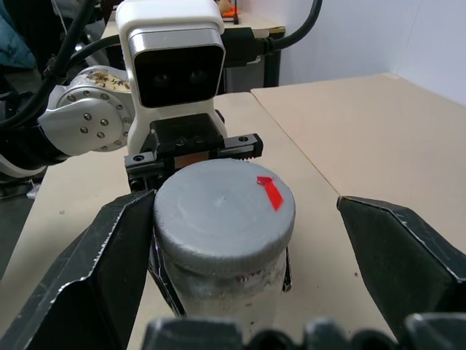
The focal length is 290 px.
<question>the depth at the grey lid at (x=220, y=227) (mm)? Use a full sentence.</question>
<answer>The depth of the grey lid at (x=220, y=227) is 87 mm.</answer>
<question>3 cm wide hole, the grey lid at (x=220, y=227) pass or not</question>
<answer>no</answer>
